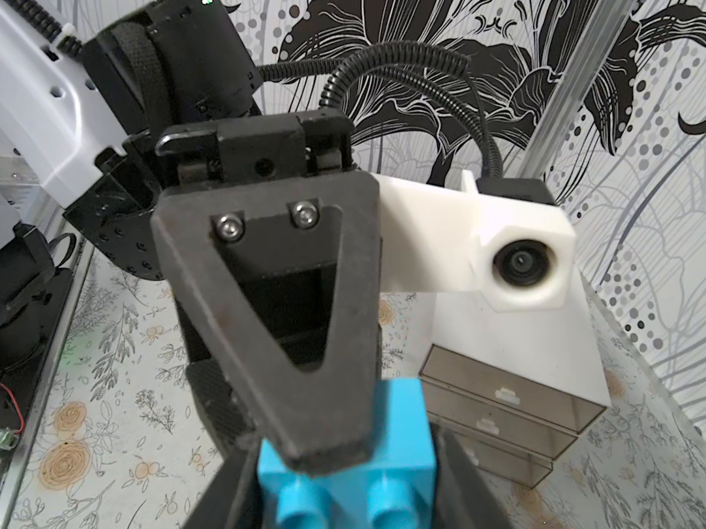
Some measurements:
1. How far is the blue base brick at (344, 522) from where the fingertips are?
The gap is 1.7 centimeters.
